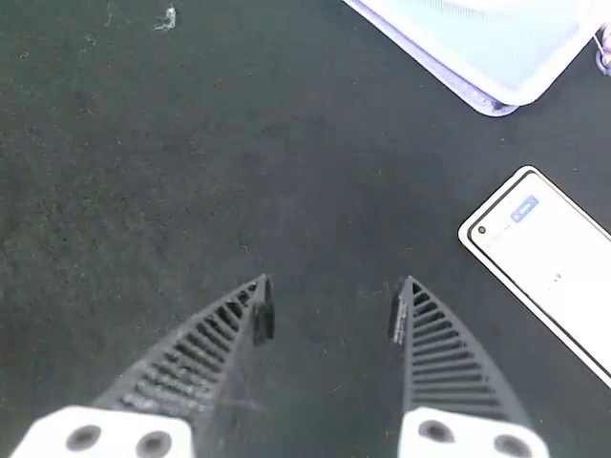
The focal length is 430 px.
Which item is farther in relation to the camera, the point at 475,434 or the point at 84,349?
the point at 84,349

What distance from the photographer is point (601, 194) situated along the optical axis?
273 millimetres

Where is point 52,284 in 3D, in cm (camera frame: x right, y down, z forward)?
(-14.7, 3.7, 25.9)

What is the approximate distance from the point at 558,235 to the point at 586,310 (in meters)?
0.046

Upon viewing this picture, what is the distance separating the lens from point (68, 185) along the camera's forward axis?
0.274 metres

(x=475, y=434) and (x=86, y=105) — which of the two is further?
(x=86, y=105)

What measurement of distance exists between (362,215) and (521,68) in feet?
0.478

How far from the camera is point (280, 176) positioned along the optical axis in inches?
10.92

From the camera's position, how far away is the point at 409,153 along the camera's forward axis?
0.280 meters

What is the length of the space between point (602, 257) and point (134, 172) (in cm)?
29.4

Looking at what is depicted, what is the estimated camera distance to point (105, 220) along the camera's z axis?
10.60 inches

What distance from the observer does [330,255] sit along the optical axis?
265mm

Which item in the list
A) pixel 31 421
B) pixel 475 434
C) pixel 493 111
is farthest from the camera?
pixel 493 111

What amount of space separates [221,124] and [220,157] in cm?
2.3

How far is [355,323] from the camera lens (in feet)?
0.839

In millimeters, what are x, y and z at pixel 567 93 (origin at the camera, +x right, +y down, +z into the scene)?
(178, -86, 290)

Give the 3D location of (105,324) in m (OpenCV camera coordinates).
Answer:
(-0.114, 0.060, 0.254)

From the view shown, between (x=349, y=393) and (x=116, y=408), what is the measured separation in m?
0.187

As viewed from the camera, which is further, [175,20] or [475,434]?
[175,20]

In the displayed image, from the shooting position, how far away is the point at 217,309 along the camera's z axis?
0.113m

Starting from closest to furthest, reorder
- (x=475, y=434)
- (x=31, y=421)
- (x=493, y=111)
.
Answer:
1. (x=475, y=434)
2. (x=31, y=421)
3. (x=493, y=111)

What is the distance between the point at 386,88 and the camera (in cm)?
29.1

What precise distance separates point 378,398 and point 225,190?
0.154 metres
